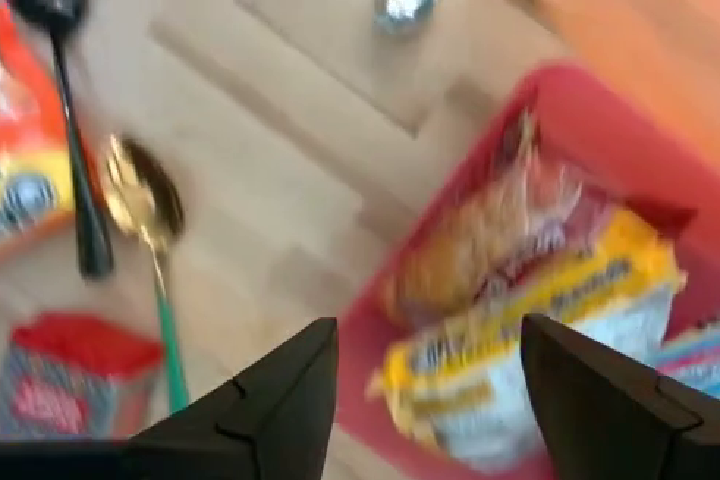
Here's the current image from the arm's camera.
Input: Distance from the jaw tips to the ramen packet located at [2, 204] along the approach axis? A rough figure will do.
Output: 15 centimeters.
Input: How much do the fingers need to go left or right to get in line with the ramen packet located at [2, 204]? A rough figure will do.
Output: Left: 22 centimeters.
